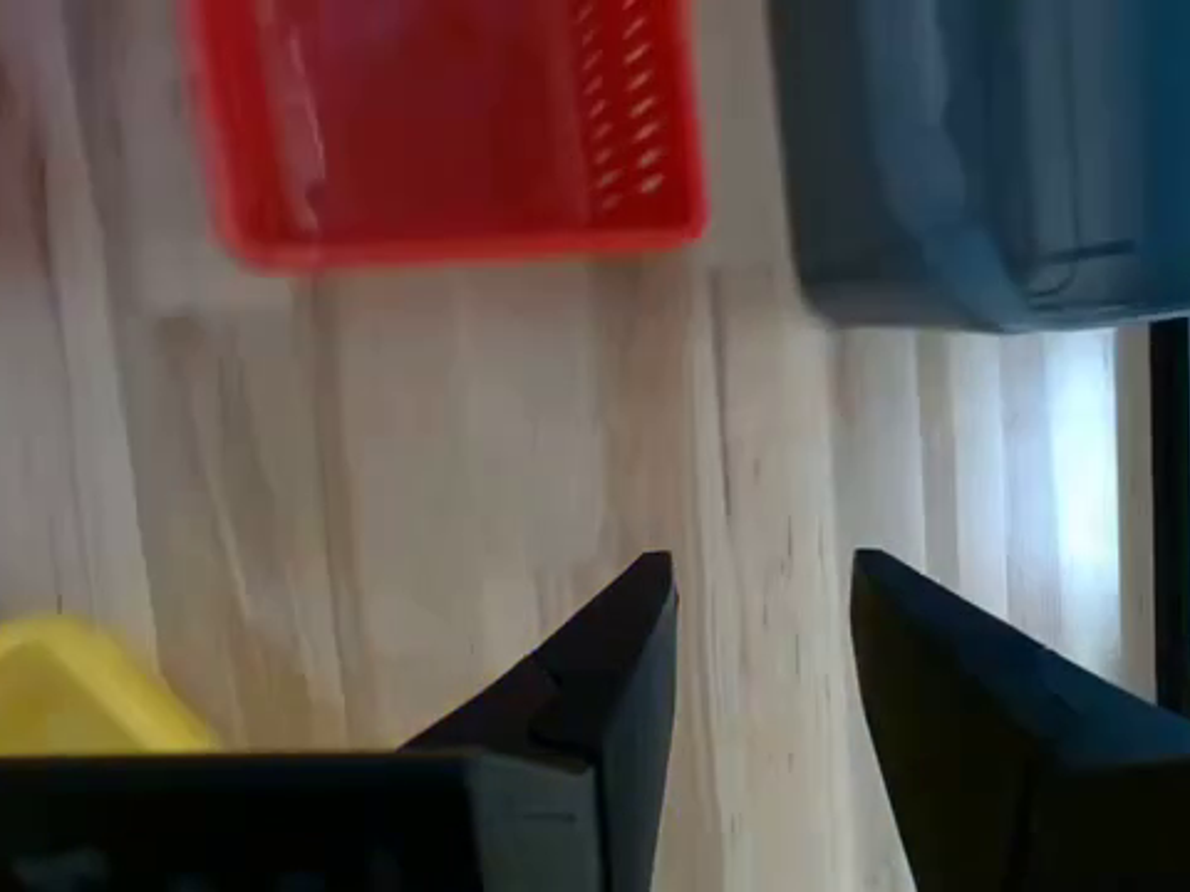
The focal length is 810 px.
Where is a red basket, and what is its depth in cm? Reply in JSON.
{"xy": [442, 127], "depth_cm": 24.1}
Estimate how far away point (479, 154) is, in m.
0.25
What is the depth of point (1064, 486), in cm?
36.9
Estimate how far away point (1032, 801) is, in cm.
6.1
